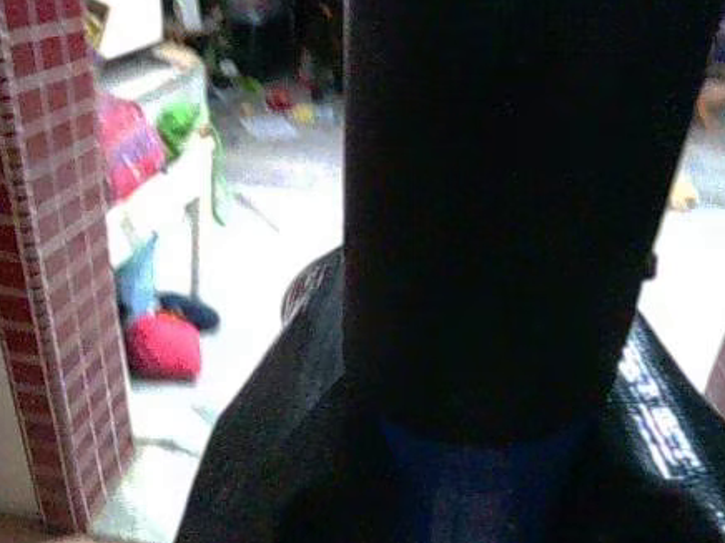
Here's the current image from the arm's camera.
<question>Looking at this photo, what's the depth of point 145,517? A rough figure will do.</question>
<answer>approximately 42 inches</answer>
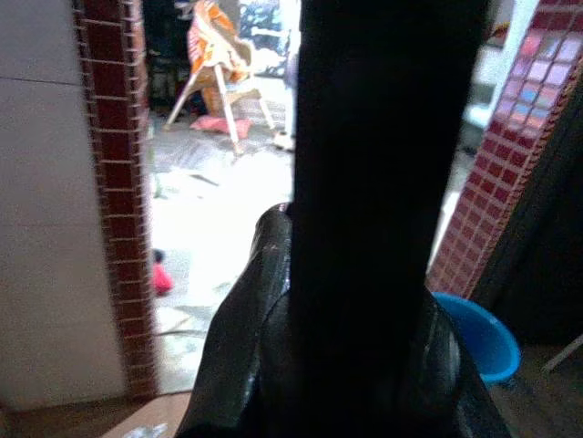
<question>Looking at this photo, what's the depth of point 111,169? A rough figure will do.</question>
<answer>approximately 24 inches</answer>
